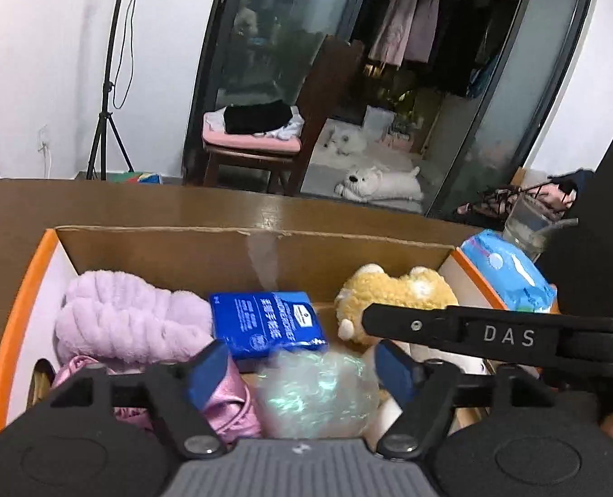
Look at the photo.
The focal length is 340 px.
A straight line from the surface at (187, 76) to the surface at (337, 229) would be 133 centimetres long.
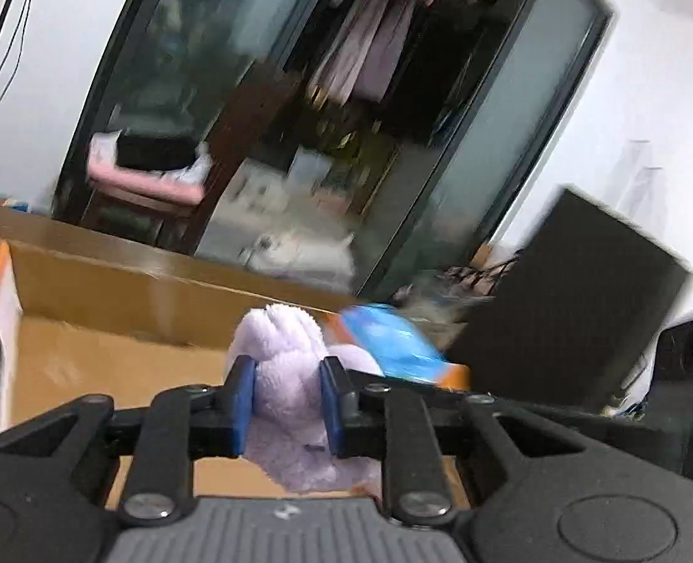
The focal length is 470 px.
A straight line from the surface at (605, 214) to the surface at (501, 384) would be 27 centimetres long.
